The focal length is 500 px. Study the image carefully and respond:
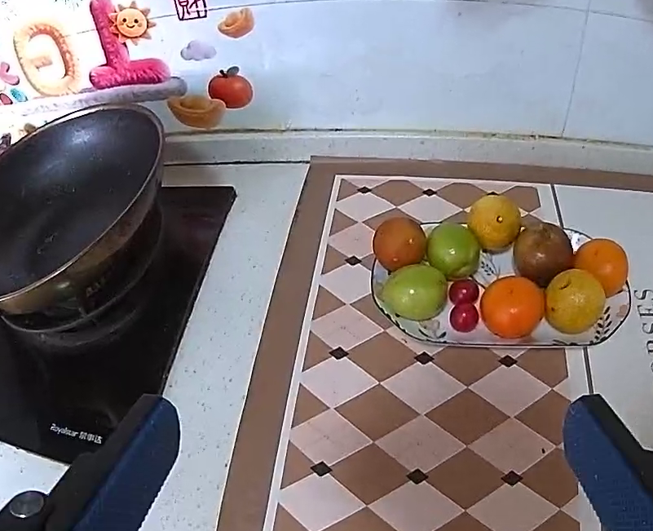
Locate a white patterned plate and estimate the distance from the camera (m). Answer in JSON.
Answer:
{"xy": [598, 330], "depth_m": 0.443}

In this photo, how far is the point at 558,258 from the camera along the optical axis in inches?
18.25

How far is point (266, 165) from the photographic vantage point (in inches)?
27.33

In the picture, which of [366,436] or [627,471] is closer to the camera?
[627,471]

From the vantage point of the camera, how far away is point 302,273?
0.559 metres

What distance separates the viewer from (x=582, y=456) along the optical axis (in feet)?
0.322

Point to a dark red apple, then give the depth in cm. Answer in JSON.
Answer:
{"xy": [543, 253], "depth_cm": 46.5}

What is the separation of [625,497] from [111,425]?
482mm

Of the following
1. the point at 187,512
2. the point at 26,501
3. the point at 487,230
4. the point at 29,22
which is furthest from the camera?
the point at 29,22

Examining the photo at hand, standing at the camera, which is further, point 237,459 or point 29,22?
point 29,22

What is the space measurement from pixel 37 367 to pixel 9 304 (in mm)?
143

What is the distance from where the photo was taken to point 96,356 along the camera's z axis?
0.508m

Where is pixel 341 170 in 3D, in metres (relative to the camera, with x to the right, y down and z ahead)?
(0.020, -0.129, 0.668)

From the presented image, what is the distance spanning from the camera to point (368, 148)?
2.165ft

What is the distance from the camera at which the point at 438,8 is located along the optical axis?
0.500 m

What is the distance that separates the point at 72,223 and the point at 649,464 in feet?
2.095

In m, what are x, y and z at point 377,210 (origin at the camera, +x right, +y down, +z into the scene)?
(0.062, -0.067, 0.609)

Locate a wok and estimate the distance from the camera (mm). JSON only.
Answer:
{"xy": [52, 212], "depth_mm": 579}

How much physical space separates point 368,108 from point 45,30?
0.477 m

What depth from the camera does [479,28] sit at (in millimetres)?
510
